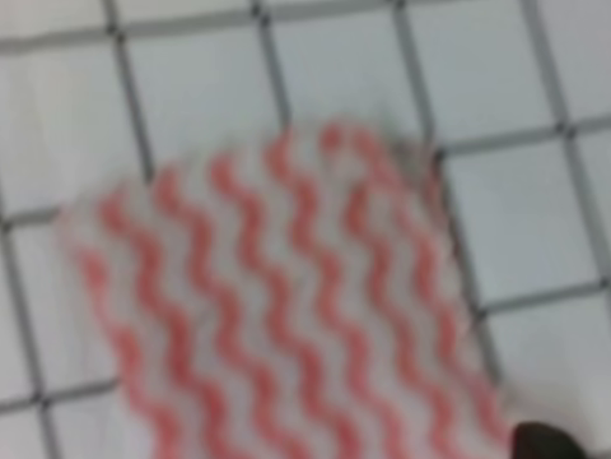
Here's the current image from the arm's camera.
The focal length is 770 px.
Input: How far away does pixel [214, 233] sit from the point where this was shot (centimeters)?
Output: Looks like 24.1 centimeters.
Input: How far does pixel [200, 281] lie from the point of view of this shot (centimeters)?
Output: About 23.8 centimeters.
Input: Using depth, how far is pixel [237, 329] from pixel [200, 281] (centimeters)?
Output: Approximately 1.9 centimeters.
